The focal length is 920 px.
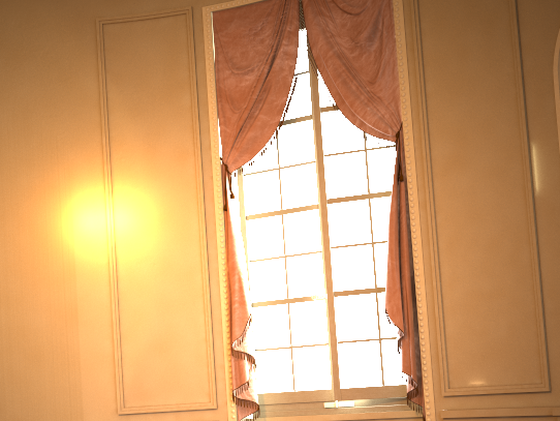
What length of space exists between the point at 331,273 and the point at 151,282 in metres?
1.26

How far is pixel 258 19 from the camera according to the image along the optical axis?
6476mm

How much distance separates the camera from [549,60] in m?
5.21

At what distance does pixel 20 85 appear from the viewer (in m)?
6.56

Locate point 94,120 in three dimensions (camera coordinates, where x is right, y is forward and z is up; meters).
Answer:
(-1.32, 6.56, 0.63)

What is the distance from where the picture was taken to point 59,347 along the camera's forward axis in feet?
20.4

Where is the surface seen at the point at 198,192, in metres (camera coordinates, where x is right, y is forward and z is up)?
(-0.56, 6.38, 0.12)

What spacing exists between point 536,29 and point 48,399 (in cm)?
387

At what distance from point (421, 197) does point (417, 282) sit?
0.53 m

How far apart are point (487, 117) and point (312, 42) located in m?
1.40

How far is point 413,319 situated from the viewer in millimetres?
5770

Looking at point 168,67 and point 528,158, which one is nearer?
point 528,158

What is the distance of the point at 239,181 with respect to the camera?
660 centimetres

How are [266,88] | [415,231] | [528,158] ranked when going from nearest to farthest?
[528,158] < [415,231] < [266,88]

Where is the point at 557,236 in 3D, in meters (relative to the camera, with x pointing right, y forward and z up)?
(1.50, 5.07, -0.15)

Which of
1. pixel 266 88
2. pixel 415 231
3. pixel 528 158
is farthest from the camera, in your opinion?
pixel 266 88

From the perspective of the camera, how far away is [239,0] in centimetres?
655

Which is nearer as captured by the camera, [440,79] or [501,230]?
[501,230]

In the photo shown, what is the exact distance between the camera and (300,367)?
622 cm

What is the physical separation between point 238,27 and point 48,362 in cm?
265

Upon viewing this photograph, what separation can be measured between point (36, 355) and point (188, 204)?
149 cm

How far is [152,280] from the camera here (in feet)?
20.8

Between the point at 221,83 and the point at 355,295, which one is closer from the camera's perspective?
the point at 355,295
